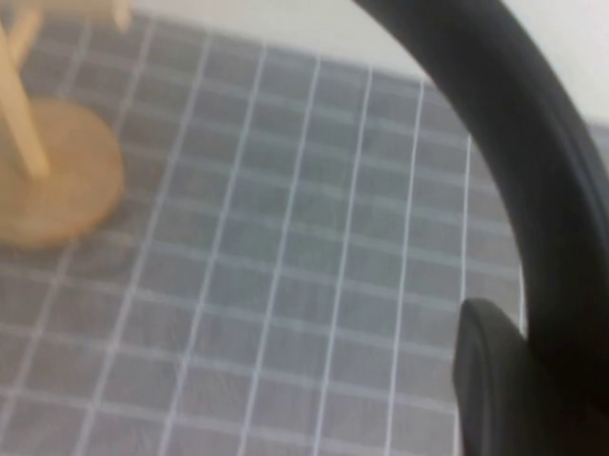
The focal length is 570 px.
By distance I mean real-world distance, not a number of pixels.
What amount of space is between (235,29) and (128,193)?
0.18 metres

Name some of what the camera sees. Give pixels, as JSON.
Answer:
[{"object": "headband", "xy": [514, 124]}]

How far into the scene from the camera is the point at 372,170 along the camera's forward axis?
0.48 meters

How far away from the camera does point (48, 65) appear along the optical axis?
47.0 centimetres

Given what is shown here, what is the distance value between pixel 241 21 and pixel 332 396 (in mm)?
325

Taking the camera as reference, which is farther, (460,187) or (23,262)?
(460,187)

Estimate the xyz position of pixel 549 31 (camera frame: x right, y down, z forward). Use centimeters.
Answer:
(20.2, -16.3, 46.5)

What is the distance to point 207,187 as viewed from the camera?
0.45 m

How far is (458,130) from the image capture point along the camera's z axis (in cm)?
51.9

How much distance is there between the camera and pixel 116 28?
49.8 cm

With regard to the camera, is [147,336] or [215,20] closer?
[147,336]

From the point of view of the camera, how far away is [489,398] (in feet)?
0.26

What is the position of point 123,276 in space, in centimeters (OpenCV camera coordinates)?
(-12.2, 3.0, 40.7)

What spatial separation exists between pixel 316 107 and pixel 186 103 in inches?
4.35

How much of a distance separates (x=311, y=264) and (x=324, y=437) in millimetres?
125

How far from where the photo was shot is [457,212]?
48.3 centimetres

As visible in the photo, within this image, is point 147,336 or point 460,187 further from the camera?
point 460,187

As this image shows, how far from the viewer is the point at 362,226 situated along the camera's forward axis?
1.510 feet
